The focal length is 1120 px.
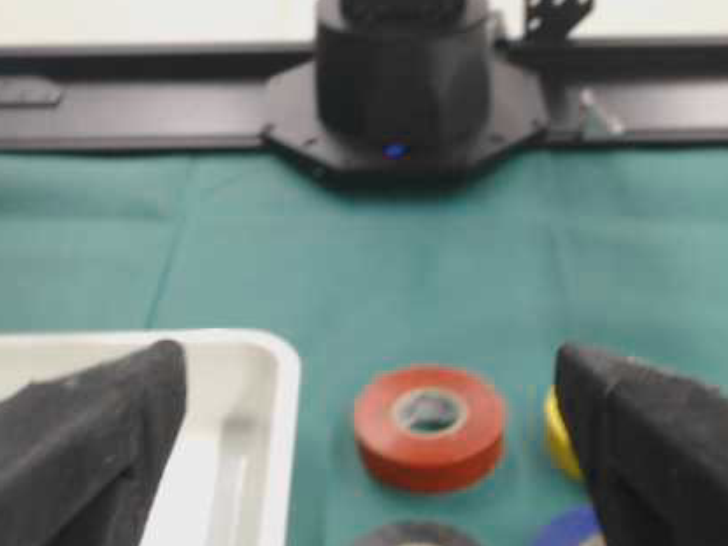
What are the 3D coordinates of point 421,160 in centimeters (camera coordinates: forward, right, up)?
(75.9, 3.9, 7.6)

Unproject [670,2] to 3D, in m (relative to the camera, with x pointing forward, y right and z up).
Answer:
(2.571, 0.701, 0.617)

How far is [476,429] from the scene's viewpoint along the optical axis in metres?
0.533

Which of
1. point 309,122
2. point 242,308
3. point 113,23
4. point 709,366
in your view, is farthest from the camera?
point 113,23

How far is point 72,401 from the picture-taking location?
128 millimetres

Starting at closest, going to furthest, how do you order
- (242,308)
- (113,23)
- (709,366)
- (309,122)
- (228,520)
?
(228,520)
(709,366)
(242,308)
(309,122)
(113,23)

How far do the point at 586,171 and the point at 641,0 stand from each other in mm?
1952

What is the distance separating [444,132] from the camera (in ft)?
2.549

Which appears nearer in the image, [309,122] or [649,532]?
[649,532]

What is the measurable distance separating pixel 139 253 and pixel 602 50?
1.472 ft

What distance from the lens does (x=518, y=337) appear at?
0.623m

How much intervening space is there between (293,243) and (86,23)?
2.041 meters

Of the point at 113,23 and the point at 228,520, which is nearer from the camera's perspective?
the point at 228,520

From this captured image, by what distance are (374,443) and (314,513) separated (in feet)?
0.142

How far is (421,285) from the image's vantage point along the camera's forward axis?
668 millimetres

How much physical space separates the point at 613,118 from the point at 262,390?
371 millimetres

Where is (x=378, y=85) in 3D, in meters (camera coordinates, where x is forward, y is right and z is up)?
(0.761, 0.010, 0.127)

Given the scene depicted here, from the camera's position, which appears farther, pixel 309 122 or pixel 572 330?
pixel 309 122

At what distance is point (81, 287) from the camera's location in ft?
2.216

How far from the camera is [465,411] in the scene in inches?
21.43

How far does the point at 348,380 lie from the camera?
596 millimetres

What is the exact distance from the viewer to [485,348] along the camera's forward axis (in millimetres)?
616

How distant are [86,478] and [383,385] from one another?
44.3cm
